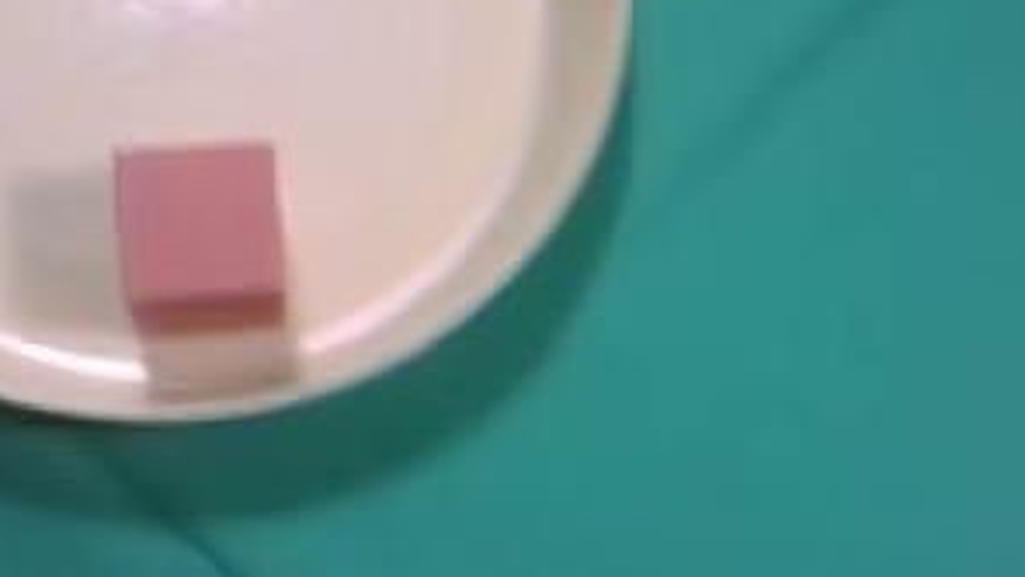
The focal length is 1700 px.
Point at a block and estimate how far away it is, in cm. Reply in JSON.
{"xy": [199, 206], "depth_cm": 32.6}
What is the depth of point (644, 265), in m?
0.37
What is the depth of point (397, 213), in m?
0.36
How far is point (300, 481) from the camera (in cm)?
35.2
